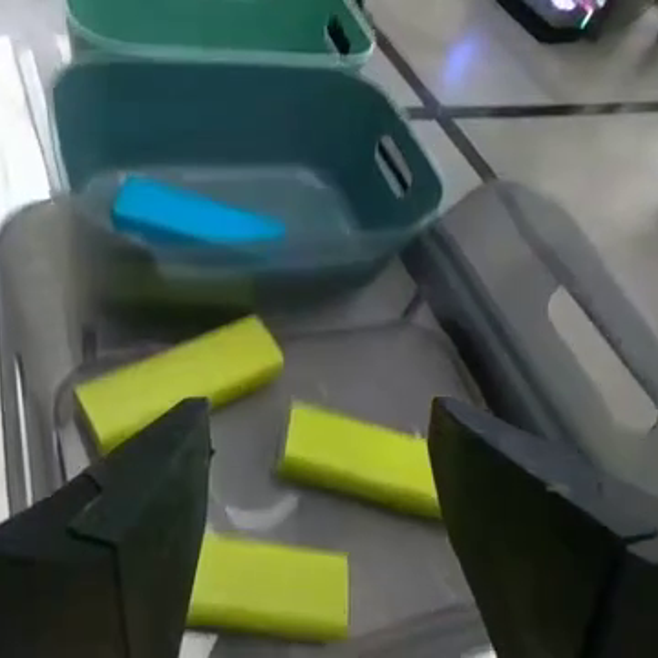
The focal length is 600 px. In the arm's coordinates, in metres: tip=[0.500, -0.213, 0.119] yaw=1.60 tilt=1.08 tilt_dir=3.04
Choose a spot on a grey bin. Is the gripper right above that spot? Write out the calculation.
Grey bin: at (620, 395)
Spot straight below the gripper: (219, 586)
Gap right in the image ≈ 0.131 m
Gap up in the image ≈ 0.058 m
Image right, in the arm's axes = (cos(yaw), sin(yaw)) = (cos(1.60), sin(1.60)) = (-0.029, 1.000)
Image up, in the arm's axes = (-sin(yaw), cos(yaw)) = (-1.000, -0.029)
Move = gap right * image right + gap up * image up = 0.131 * (-0.029, 1.000) + 0.058 * (-1.000, -0.029) = (-0.062, 0.129) m
New position = tip + move = (0.500, -0.213) + (-0.062, 0.129) = (0.438, -0.084) m
Length of the move = sqrt((-0.062)^2 + 0.129^2) = 0.143 m
Lined up (within 0.02 m)? 0.143 >= 0.02, so no
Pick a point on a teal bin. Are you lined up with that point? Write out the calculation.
Teal bin: at (275, 127)
Spot straight below the gripper: (219, 586)
Gap right in the image ≈ 0.015 m
Gap up in the image ≈ 0.217 m
Image right, in the arm's axes = (cos(yaw), sin(yaw)) = (cos(1.60), sin(1.60)) = (-0.029, 1.000)
Image up, in the arm's axes = (-sin(yaw), cos(yaw)) = (-1.000, -0.029)
Move = gap right * image right + gap up * image up = 0.015 * (-0.029, 1.000) + 0.217 * (-1.000, -0.029) = (-0.217, 0.009) m
New position = tip + move = (0.500, -0.213) + (-0.217, 0.009) = (0.283, -0.204) m
Length of the move = sqrt((-0.217)^2 + 0.009^2) = 0.217 m
Lined up (within 0.02 m)? 0.217 >= 0.02, so no
